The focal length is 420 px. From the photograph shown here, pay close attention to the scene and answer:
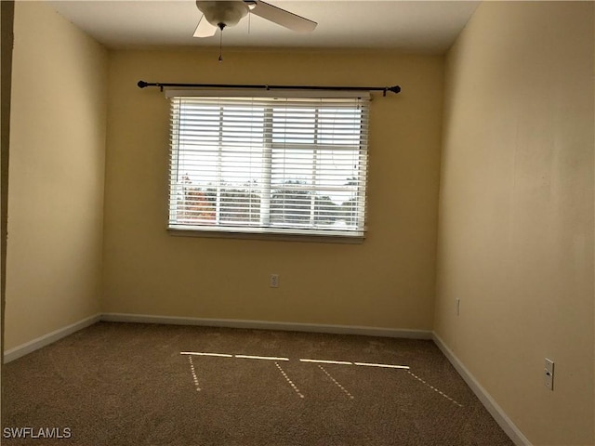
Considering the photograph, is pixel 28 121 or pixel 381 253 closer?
pixel 28 121

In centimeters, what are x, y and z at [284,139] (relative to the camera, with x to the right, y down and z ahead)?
(-11, -74, 378)

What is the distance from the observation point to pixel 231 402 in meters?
2.30

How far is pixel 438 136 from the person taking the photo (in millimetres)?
3680

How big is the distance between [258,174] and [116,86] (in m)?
1.56

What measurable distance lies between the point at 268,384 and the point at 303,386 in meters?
0.22

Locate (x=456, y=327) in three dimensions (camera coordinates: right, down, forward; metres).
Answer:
(1.14, 0.75, 3.03)

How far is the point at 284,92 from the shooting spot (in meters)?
3.74

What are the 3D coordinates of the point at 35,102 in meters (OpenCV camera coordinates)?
(-1.83, -0.84, 2.95)

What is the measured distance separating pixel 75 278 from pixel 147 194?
0.93 metres

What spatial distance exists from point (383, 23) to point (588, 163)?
7.04 ft

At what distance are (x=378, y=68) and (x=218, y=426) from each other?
10.2 feet

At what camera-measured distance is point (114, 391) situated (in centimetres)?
239

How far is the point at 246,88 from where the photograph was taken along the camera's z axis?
3.78 metres

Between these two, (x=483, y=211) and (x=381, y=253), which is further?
(x=381, y=253)

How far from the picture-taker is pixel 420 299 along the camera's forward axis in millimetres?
3717

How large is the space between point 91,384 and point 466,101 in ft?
10.1

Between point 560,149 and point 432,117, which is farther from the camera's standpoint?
point 432,117

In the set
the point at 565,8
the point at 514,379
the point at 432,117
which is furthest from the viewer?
the point at 432,117

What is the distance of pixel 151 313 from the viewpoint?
154 inches

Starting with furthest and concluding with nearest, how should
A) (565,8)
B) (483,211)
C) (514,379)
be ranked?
(483,211) → (514,379) → (565,8)

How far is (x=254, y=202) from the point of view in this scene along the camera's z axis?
3803mm

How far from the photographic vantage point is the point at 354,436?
199 centimetres
